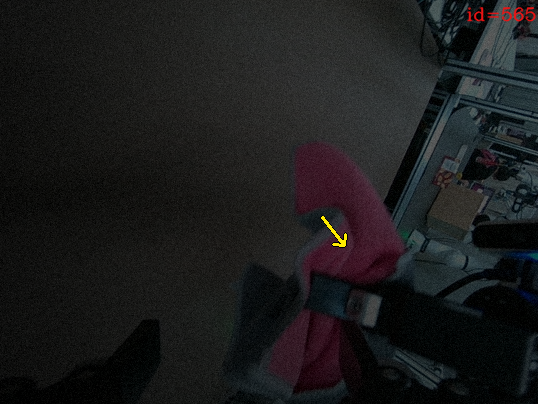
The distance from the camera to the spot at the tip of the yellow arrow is 146mm.
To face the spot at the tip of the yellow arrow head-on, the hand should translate 43mm right and 46mm up.
